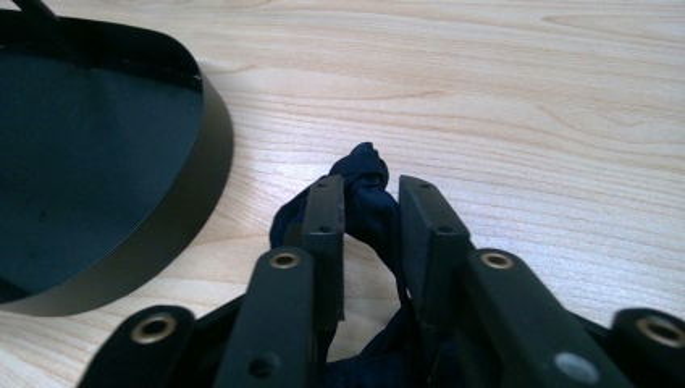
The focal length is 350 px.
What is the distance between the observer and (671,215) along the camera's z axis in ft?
0.428

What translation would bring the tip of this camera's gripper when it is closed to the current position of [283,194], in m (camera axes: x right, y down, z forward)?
(-0.036, -0.006, 0.053)

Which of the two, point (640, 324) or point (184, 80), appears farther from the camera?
point (184, 80)

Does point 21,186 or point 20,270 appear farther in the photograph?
point 21,186

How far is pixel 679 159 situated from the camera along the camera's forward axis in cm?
14.0

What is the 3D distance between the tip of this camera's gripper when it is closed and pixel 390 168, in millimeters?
54

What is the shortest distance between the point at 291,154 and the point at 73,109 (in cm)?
15.6

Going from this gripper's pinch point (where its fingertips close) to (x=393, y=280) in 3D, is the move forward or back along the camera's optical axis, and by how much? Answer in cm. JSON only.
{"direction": "forward", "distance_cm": 2.5}

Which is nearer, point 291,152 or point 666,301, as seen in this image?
point 666,301

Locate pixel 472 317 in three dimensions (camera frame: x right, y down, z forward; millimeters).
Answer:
(25, 24, 68)

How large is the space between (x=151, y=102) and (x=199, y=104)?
0.112 feet

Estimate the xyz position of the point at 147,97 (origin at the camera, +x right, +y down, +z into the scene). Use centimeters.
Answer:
(-11.7, -5.8, 21.1)

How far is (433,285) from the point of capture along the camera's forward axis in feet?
0.254

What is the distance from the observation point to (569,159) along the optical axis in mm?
148

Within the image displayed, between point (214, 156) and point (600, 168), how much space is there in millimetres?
166

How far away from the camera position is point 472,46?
0.615 ft

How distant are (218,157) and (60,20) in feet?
0.490

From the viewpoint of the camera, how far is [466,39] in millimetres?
190

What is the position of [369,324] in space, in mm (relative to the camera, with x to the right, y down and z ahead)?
(10, 49, 132)

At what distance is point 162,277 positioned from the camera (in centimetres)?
15.7

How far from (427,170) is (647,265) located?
0.086 meters

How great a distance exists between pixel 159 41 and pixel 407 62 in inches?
5.47

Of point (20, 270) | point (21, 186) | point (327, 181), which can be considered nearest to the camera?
point (327, 181)

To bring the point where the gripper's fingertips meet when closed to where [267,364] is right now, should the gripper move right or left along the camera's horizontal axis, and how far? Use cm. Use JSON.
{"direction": "left", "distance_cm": 1.9}

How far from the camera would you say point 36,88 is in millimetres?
239

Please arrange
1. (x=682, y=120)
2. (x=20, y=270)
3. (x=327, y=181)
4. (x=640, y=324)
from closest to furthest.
(x=640, y=324), (x=327, y=181), (x=682, y=120), (x=20, y=270)

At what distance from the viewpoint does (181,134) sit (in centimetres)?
19.2
